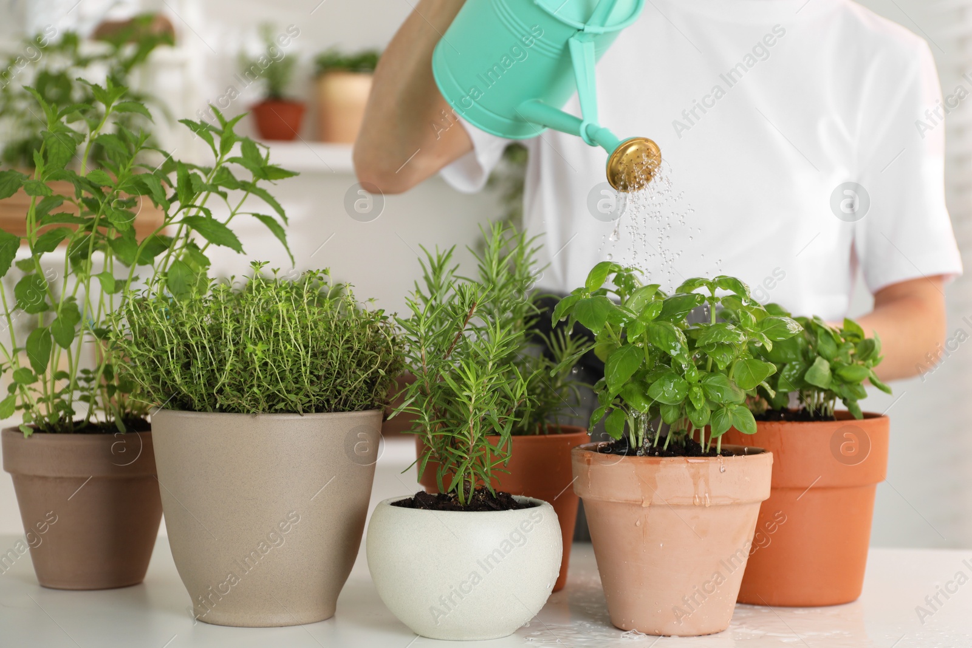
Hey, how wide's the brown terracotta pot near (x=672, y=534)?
approximately 4.7 inches
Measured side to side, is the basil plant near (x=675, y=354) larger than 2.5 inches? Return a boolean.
true
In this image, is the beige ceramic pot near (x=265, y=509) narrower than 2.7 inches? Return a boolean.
false
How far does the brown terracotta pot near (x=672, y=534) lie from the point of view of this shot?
approximately 33.4 inches
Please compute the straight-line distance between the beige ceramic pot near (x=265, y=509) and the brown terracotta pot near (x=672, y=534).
approximately 10.8 inches
